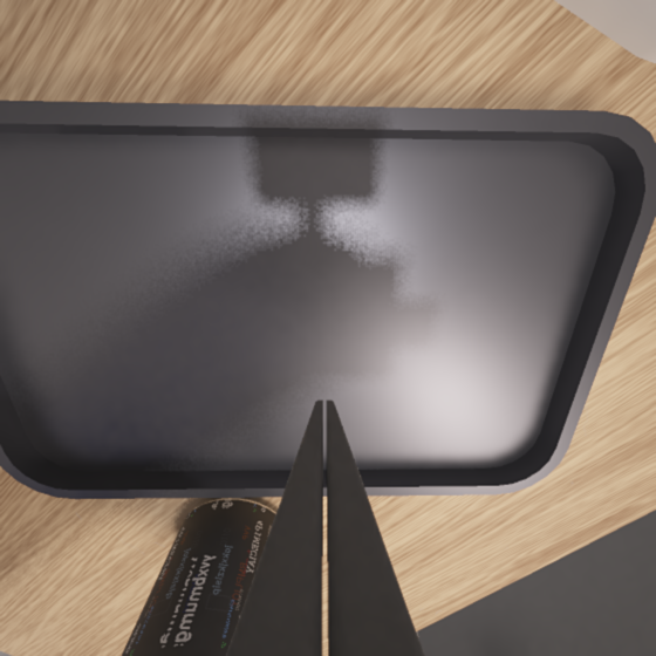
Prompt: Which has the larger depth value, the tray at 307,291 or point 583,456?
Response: Point 583,456 is the farther one.

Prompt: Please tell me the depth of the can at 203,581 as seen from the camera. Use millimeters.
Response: About 142 mm.

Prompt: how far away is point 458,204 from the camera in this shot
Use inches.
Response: Somewhere near 5.0 in.

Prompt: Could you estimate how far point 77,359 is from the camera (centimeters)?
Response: Point 77,359 sits about 15.1 cm away.

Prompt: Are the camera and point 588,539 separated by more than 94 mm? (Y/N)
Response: Y

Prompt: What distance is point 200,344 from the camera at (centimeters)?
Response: Roughly 14.9 cm from the viewpoint.

